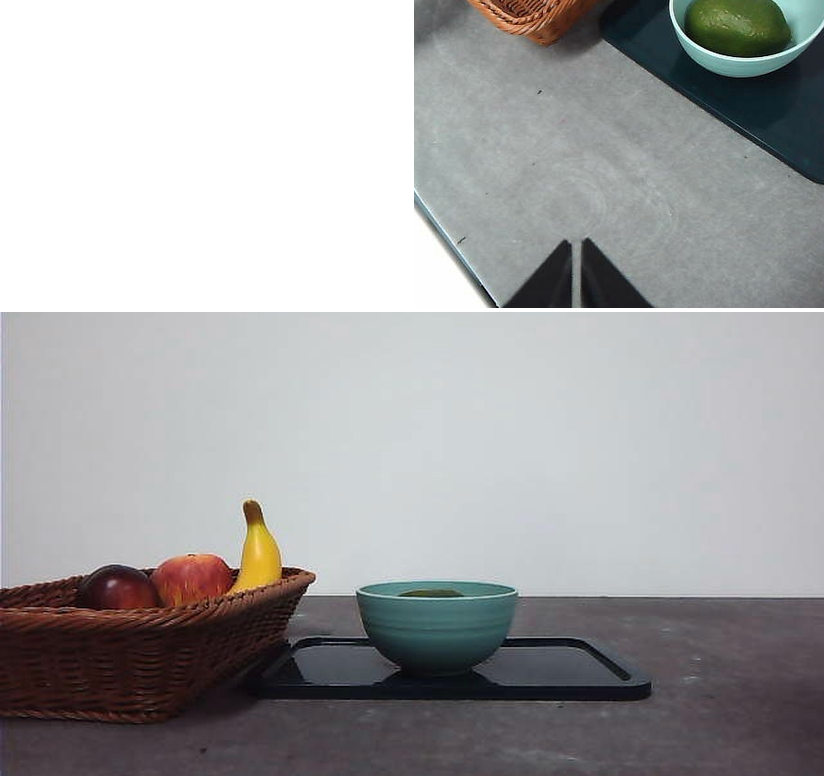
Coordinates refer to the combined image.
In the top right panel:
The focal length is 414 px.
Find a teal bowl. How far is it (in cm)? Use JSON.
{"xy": [751, 63], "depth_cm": 31.1}
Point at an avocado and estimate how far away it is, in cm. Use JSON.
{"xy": [737, 23], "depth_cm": 33.0}
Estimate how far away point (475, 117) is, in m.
0.418
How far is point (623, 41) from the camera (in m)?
0.409
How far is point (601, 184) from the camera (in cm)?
35.6
